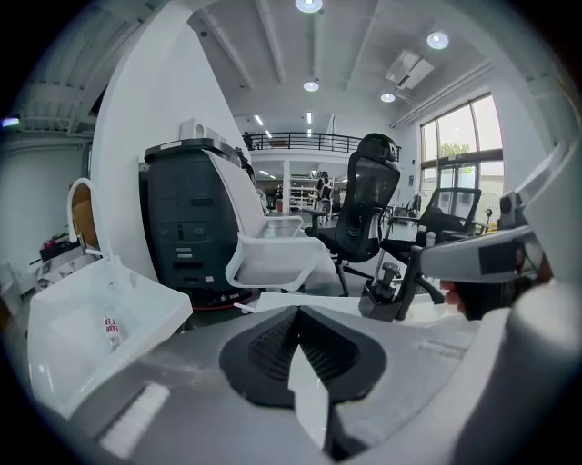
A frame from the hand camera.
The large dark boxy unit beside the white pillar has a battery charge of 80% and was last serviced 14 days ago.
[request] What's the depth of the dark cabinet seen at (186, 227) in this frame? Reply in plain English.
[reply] The dark cabinet seen at (186, 227) sits about 0.629 m away.
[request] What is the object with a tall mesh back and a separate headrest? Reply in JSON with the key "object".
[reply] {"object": "office chair"}
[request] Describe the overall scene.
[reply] This is a wide fisheye view of a bright, high-ceilinged indoor workspace with large windows on the right and a railed upper level at the back. Several seats and a bulky dark unit stand on the floor, with a shiny white basin-like object on the left. Parts of a gripper fill the foreground.
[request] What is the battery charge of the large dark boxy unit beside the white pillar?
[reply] Its battery charge is 80%.
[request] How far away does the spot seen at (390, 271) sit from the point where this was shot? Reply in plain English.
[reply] The depth is 0.228 m.
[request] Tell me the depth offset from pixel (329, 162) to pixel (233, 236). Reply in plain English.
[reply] Approximately -3.979 m.
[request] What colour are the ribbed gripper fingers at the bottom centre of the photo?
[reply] The ribbed gripper fingers are black.
